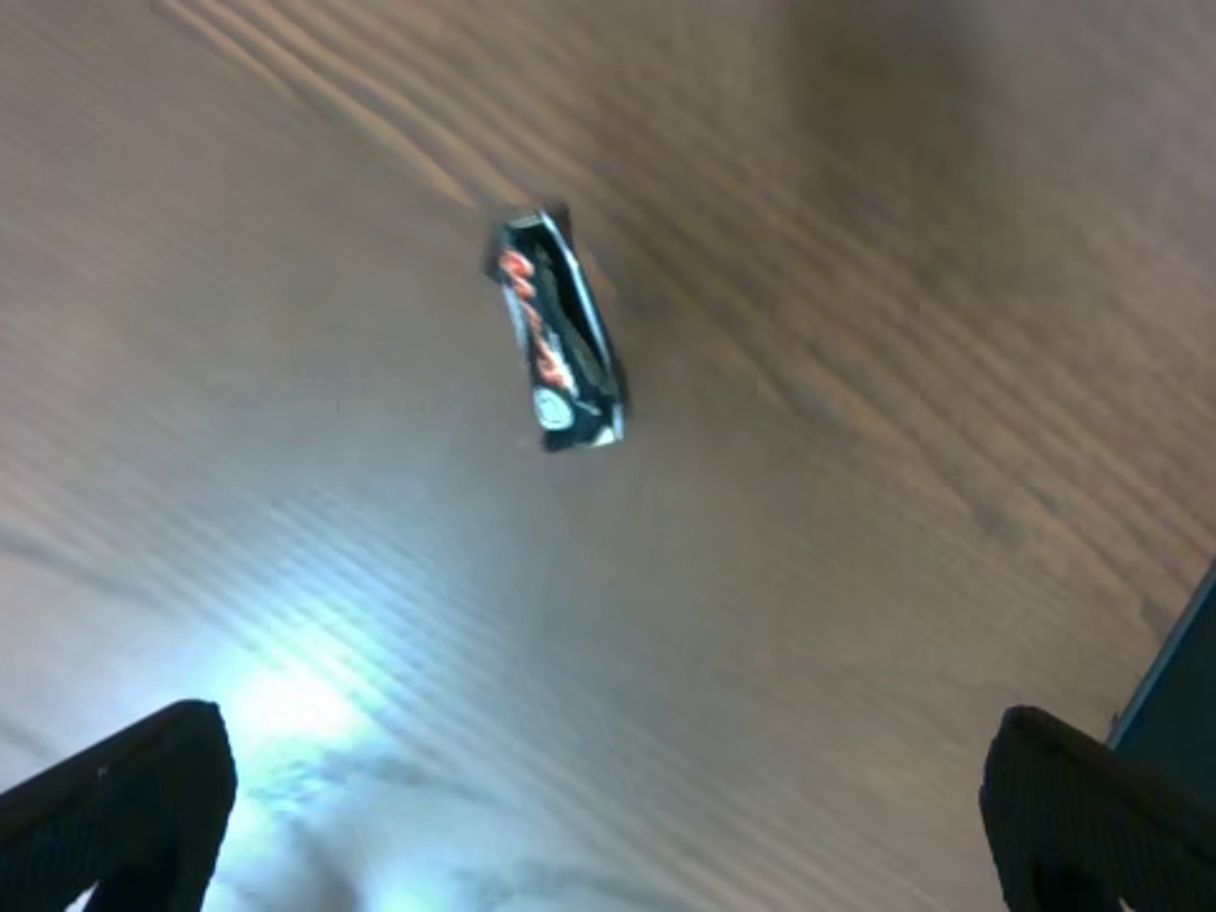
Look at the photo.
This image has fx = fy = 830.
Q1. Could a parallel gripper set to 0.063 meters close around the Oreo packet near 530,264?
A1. Yes.

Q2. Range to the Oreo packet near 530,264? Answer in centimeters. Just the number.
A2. 27

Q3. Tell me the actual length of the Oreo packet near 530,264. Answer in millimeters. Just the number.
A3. 81

